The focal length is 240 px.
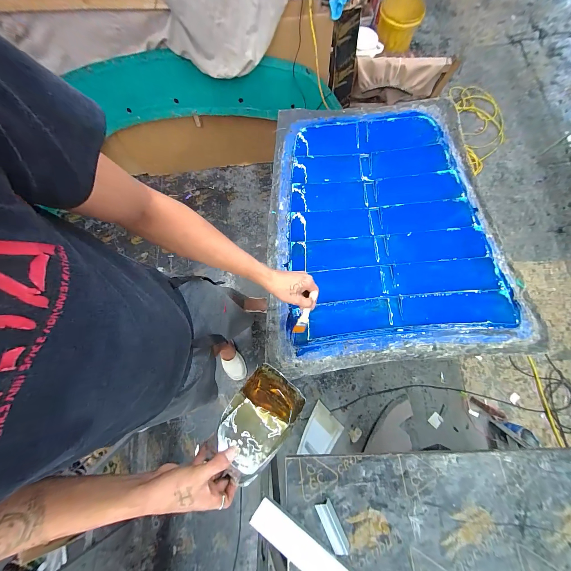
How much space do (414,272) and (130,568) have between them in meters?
1.760

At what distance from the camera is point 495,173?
1.603 m

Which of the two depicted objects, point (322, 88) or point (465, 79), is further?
point (465, 79)

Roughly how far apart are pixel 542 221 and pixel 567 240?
17.2 centimetres

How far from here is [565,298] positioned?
1441 mm

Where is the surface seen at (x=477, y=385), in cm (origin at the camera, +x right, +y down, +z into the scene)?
(106.5, 55.4, 133.6)

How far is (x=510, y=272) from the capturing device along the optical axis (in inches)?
25.37

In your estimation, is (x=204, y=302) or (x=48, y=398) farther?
(x=204, y=302)

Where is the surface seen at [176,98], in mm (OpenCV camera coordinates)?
(-529, -902, 1166)

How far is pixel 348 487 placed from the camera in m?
0.481

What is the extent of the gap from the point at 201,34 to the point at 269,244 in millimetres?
940

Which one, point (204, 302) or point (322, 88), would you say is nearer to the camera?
point (204, 302)

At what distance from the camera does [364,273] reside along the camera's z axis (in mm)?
675

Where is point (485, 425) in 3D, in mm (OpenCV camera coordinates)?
(1052, 736, 1268)

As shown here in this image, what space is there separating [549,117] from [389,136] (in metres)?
2.014

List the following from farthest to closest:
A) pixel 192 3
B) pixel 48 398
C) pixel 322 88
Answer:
pixel 322 88 > pixel 192 3 > pixel 48 398

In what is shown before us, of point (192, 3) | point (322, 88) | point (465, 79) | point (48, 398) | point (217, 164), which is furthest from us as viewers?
point (465, 79)

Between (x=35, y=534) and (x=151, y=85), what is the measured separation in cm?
151.3

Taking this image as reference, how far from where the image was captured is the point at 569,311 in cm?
142.5

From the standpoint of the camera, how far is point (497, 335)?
59.3 cm

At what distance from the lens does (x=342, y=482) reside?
0.483 metres

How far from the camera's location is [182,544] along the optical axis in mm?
1136

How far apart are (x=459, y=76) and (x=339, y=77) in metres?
1.247
